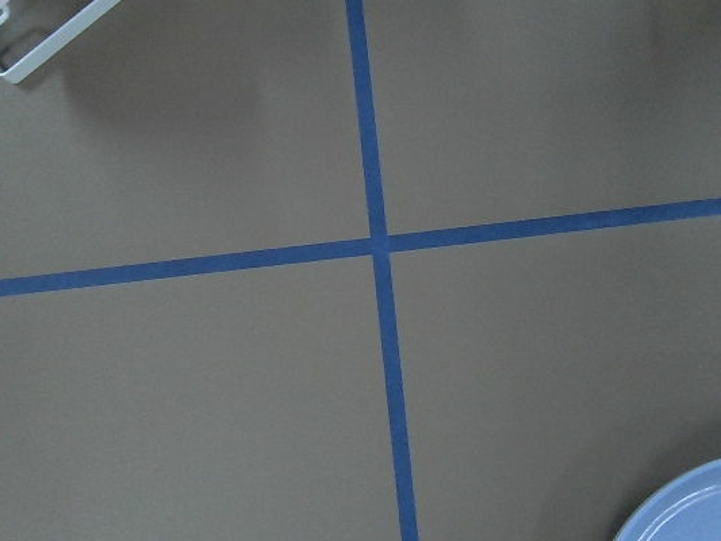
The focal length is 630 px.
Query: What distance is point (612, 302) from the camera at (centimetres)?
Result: 35.4 cm.
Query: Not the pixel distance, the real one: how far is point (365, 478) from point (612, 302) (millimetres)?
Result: 170 mm.
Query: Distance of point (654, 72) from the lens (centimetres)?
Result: 36.1 cm.
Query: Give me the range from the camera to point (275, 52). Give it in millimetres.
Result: 360 mm.
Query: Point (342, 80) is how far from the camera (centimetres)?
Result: 36.0 cm.
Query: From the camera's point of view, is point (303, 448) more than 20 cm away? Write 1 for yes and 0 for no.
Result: 1
